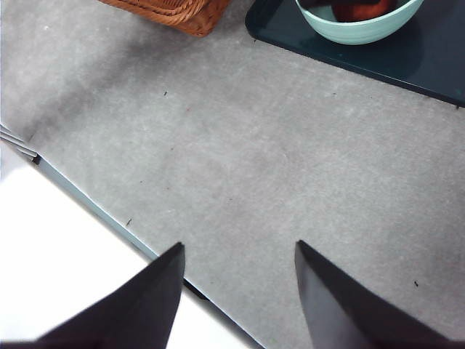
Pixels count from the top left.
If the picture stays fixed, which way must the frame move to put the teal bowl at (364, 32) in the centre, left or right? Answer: right
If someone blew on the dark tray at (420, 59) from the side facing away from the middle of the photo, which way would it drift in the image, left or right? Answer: left
